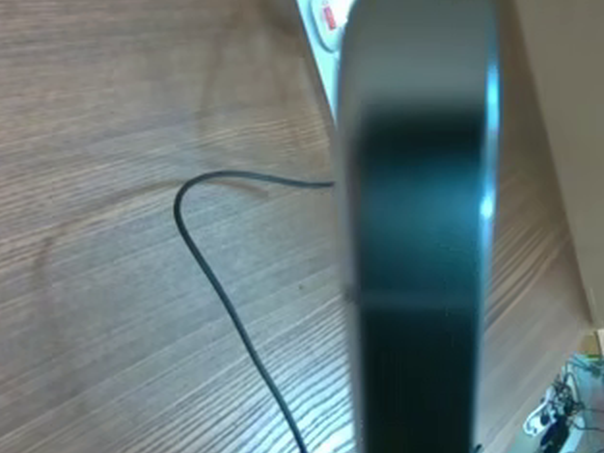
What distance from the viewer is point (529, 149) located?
2.648 feet

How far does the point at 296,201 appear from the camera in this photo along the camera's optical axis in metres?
0.517

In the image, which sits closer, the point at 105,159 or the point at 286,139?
the point at 105,159

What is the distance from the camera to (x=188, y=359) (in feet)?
1.428

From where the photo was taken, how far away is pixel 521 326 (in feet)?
2.432

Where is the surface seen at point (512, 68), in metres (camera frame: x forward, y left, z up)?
(0.799, -0.275, 0.209)

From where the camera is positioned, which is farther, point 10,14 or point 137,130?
point 137,130

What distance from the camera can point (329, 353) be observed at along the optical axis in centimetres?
52.0

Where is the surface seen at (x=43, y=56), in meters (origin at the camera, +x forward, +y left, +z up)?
(0.402, 0.146, 0.097)

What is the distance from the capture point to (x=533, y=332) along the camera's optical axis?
76.0 centimetres

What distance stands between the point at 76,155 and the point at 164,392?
0.156 meters

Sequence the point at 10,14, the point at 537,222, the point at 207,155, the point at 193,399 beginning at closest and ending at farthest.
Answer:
the point at 10,14 < the point at 193,399 < the point at 207,155 < the point at 537,222

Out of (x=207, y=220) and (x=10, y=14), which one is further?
(x=207, y=220)

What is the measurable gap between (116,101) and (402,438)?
406 millimetres

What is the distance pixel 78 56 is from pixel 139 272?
0.135 metres

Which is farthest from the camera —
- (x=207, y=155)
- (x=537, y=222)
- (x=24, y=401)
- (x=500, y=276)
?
(x=537, y=222)

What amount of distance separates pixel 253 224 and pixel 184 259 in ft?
0.212

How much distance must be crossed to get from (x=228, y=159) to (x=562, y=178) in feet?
1.840

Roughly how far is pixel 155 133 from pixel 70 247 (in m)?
0.096

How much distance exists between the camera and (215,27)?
48.7 cm

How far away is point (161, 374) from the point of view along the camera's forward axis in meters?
0.420

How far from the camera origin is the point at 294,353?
1.622 feet

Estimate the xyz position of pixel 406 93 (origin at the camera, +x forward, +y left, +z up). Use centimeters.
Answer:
(4.2, -0.7, 0.9)
